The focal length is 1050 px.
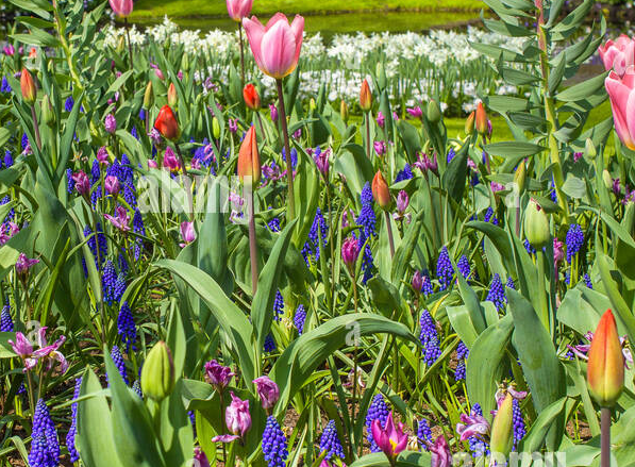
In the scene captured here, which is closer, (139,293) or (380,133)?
(139,293)

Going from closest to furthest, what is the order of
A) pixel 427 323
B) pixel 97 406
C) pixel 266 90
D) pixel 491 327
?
pixel 97 406 → pixel 491 327 → pixel 427 323 → pixel 266 90

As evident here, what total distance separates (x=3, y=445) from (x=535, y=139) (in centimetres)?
160

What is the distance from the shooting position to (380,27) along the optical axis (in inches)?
411

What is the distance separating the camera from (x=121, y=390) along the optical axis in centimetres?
135

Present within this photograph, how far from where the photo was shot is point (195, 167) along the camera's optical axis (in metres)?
3.56

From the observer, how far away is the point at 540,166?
321cm

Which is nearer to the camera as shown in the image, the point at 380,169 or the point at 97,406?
the point at 97,406

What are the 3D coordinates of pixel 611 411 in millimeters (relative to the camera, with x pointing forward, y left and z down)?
(1415, -376, 230)

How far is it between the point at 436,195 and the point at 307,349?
4.00 ft

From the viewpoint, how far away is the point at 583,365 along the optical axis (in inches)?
84.4

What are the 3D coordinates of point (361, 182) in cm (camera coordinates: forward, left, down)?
(315, -13, -15)

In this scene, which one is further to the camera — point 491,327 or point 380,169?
point 380,169

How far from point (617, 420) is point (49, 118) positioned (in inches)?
78.1

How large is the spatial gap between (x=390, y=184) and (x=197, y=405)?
159 centimetres

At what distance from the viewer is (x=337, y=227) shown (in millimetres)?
3106

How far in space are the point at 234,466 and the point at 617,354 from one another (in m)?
0.76

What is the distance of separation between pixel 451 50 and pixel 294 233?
4.70 m

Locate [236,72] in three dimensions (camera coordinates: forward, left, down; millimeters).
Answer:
(4912, 378, -748)

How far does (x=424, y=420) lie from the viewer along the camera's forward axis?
5.98ft

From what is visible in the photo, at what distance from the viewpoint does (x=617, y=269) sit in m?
2.43

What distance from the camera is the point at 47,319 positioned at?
8.20 ft

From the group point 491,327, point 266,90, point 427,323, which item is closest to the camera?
point 491,327
